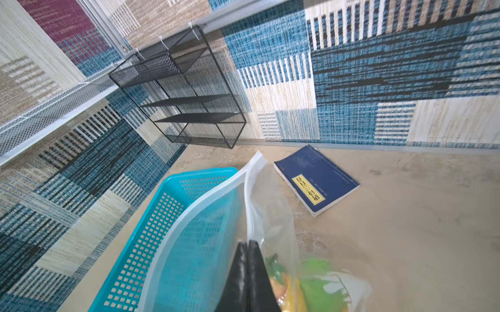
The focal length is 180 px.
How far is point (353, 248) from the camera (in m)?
0.340
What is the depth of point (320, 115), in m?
0.514
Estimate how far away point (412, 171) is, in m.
0.392
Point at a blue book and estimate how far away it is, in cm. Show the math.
Position in the image: (313, 178)
Edge pixels: (297, 151), (337, 202)
Apparent size = √((337 − 297)² + (202 − 151)²) = 65 px
Actual size ≈ 18.1 cm
Distance from the camera = focal length × actual size ÷ apparent size = 180 × 18.1 ÷ 65 = 50.1 cm
